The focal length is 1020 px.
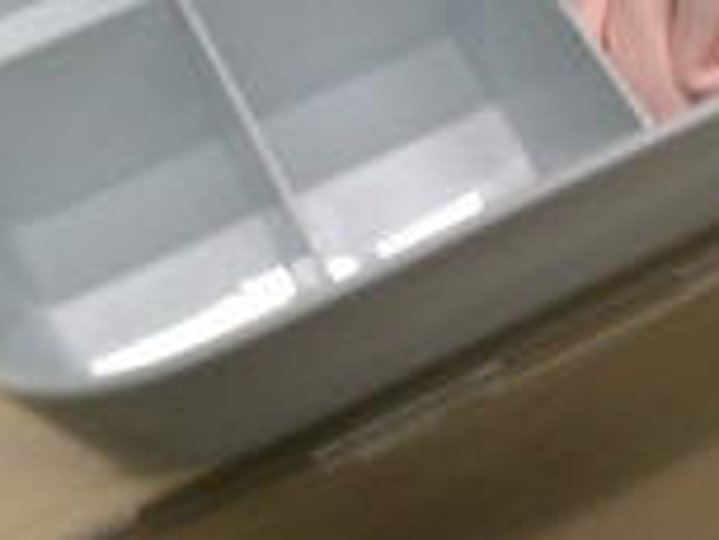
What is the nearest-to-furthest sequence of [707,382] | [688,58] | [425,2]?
[688,58], [707,382], [425,2]

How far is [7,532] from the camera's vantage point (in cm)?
21.1

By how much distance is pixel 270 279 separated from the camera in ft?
0.752

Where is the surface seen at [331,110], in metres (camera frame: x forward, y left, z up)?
(0.244, 0.006, 0.038)

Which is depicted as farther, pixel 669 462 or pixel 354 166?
pixel 354 166

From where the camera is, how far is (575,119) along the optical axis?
204 mm

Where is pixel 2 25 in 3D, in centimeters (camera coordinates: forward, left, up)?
(26.2, 9.0, 6.2)

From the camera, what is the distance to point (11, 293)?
22.2cm

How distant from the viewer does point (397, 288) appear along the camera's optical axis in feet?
0.515

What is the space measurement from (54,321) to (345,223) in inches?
2.68

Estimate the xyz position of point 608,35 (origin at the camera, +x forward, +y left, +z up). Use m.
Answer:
(0.199, -0.049, 0.046)

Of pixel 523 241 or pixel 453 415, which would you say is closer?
pixel 523 241

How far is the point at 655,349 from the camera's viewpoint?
0.218 meters

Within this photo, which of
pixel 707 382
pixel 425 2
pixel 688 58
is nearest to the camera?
pixel 688 58

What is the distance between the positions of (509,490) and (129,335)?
8.9 cm

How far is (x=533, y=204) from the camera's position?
152mm

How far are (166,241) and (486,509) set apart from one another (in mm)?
93

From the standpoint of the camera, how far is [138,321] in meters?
0.227

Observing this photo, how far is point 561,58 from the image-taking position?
197 millimetres

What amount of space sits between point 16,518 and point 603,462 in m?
0.123

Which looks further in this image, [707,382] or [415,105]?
[415,105]

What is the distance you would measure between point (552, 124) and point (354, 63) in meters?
0.053

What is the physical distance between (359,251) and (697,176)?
78 mm
